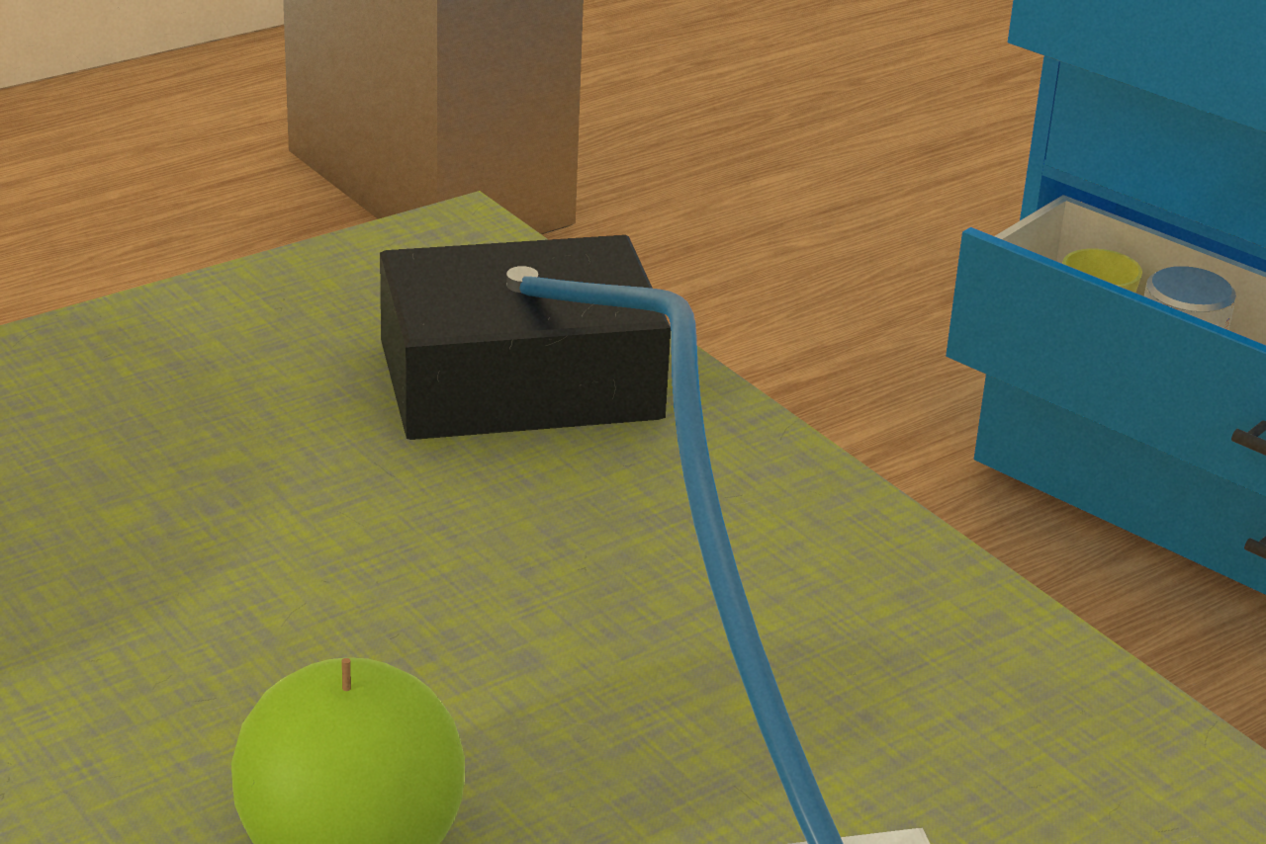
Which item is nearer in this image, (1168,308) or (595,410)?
(595,410)

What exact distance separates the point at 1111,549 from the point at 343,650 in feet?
4.706

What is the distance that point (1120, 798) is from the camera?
76.2cm

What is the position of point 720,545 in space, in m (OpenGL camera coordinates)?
(0.022, -0.031, -0.601)

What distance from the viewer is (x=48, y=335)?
0.974 metres

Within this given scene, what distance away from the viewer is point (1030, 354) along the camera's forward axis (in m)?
2.037

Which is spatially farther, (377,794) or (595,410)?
(595,410)

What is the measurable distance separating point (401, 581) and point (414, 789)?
0.169 meters

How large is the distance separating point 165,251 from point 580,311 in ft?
5.529

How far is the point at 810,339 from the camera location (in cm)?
243.5

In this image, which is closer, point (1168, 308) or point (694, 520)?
point (694, 520)

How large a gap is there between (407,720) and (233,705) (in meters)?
0.115

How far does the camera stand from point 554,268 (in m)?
0.948

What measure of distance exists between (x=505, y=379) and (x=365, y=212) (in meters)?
1.743

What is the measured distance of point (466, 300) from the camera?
923mm

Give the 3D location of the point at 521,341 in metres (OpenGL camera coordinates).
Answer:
(-0.042, 0.031, -0.905)

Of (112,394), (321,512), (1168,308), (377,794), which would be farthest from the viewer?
(1168,308)

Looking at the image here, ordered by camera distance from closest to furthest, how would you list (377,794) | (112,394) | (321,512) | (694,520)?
(694,520)
(377,794)
(321,512)
(112,394)

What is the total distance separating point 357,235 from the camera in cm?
105.9

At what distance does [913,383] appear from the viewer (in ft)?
7.776

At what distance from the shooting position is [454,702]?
78.8 cm

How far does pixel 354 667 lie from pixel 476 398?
0.750 ft

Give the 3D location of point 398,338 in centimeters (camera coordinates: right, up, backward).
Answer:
(-9.0, 3.2, -91.8)
